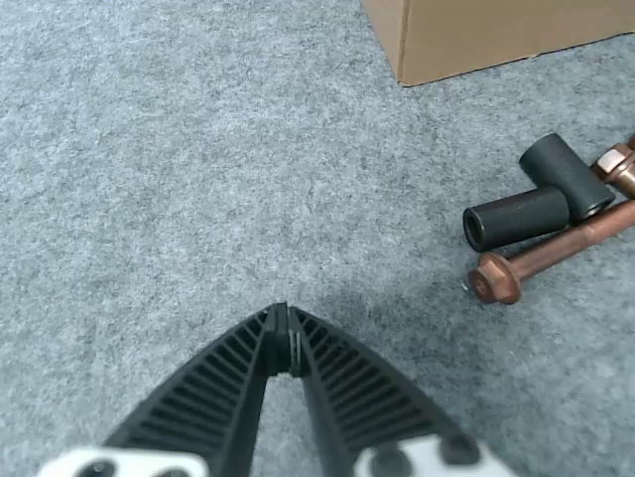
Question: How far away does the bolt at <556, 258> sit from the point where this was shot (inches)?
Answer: 6.6

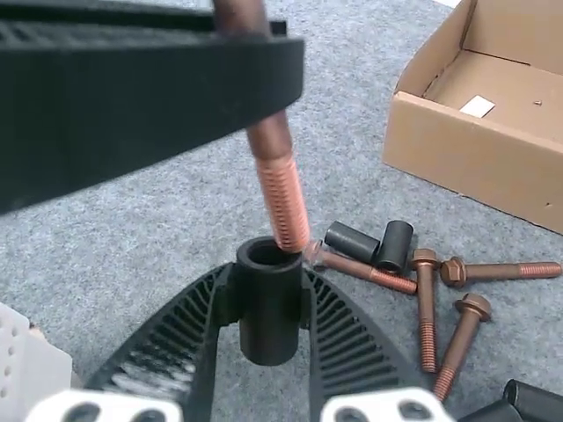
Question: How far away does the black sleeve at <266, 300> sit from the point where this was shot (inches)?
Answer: 4.6

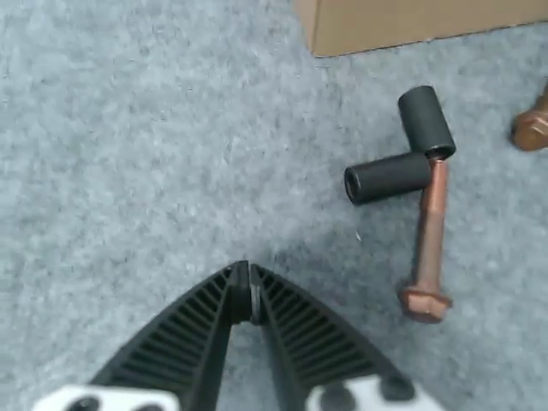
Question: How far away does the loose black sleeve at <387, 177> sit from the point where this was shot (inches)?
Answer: 6.6

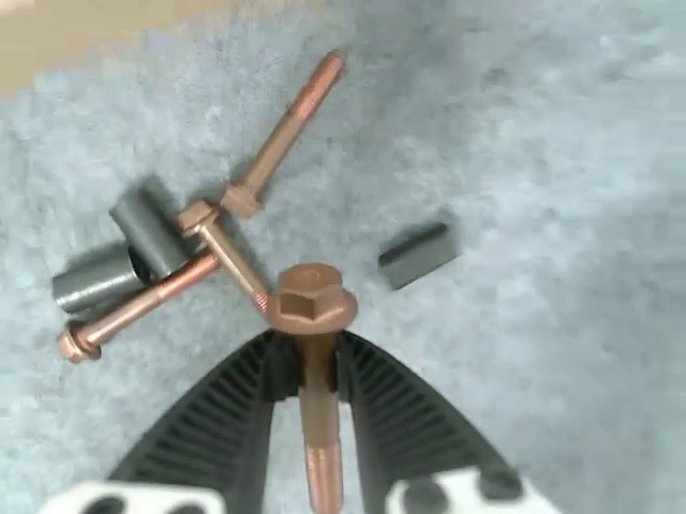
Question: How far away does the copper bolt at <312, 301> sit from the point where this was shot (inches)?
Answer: 4.2

